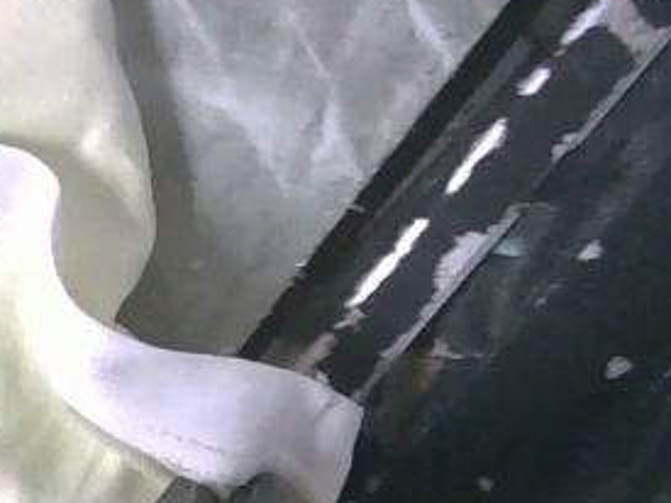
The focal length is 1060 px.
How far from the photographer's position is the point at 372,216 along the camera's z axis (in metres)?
0.14

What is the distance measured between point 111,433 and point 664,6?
0.290 ft

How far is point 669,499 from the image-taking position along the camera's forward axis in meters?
0.14

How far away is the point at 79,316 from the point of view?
133 mm

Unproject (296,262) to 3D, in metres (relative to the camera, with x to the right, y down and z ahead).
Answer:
(-0.005, 0.002, 0.144)

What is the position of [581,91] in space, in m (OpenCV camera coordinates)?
(0.030, -0.019, 0.134)

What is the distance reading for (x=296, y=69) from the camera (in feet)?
0.46

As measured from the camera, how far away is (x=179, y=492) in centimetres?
12.6

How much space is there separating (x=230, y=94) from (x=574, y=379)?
0.06m

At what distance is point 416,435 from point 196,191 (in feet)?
0.15

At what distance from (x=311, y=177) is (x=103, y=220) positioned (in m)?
0.03

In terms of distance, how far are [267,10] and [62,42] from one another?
27 millimetres

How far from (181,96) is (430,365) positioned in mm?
49

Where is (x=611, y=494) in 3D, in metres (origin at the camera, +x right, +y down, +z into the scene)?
(0.038, 0.033, 0.144)

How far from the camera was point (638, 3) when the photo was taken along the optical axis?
13.2 centimetres

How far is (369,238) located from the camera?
142mm

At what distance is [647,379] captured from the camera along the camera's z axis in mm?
140

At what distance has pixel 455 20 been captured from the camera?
0.443 ft
